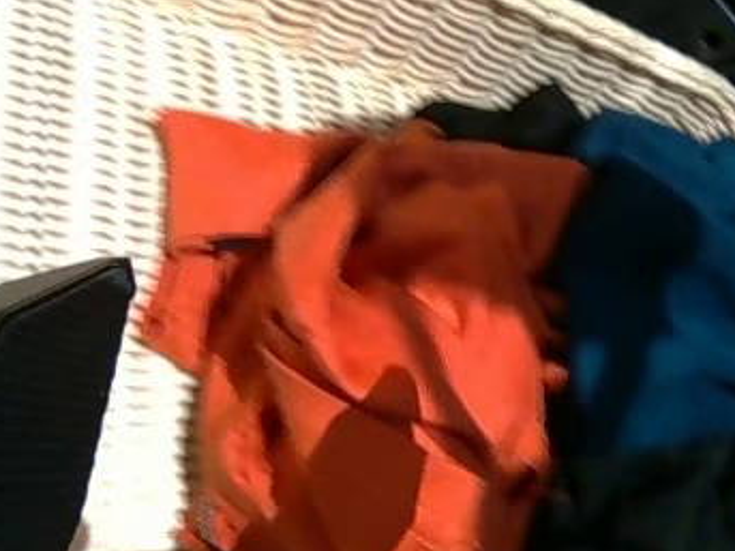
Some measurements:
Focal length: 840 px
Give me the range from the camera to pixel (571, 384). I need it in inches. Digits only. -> 11.1
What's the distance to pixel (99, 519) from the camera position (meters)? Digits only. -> 0.228
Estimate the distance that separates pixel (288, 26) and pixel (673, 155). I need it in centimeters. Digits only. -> 14.3
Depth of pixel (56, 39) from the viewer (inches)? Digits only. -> 9.7
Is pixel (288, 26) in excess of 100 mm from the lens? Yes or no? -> Yes.
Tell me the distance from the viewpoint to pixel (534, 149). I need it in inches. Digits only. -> 12.0
